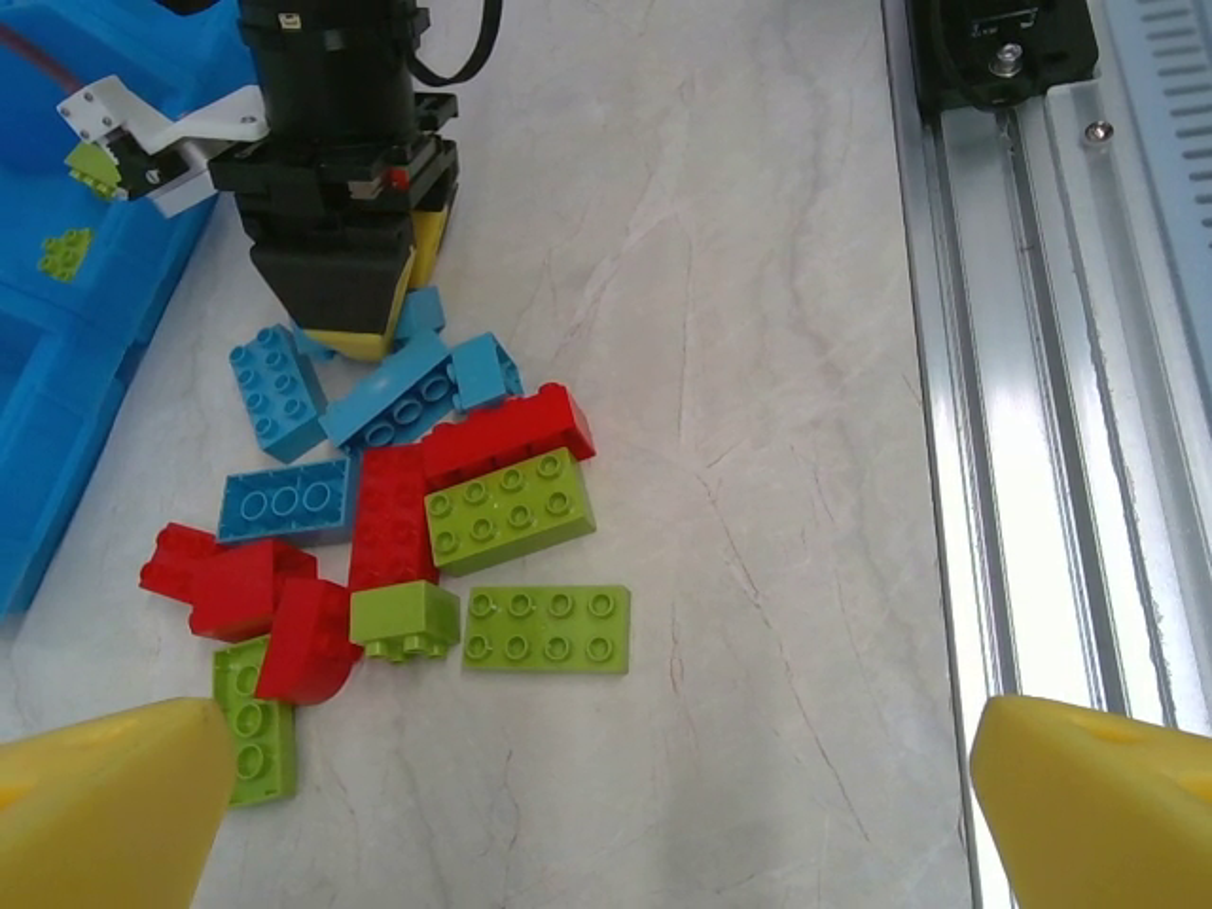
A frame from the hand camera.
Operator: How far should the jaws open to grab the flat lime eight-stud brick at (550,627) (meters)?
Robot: Roughly 0.03 meters.
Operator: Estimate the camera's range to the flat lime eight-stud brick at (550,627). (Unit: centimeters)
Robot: Depth: 28 centimeters.
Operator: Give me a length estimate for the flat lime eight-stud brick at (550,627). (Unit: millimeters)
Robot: Roughly 64 millimeters.
